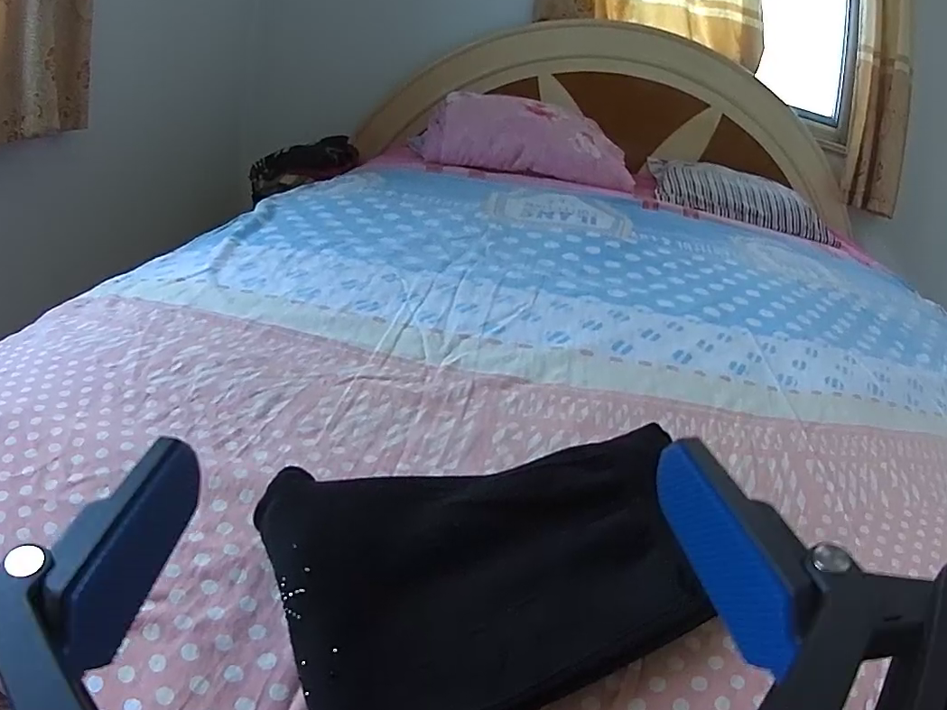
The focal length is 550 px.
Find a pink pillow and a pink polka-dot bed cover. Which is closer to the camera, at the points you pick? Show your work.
Pink pillow: pixel (484, 131), depth ≈ 149.6 cm
Pink polka-dot bed cover: pixel (384, 318), depth ≈ 60.5 cm
Depths: 60.5 < 149.6
Closer: pink polka-dot bed cover
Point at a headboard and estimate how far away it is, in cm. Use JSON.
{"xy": [659, 94], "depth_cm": 171.6}
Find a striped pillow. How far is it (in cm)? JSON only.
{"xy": [710, 188], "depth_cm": 150.0}
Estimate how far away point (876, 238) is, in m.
1.656
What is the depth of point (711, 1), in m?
1.613
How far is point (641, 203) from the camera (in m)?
1.371
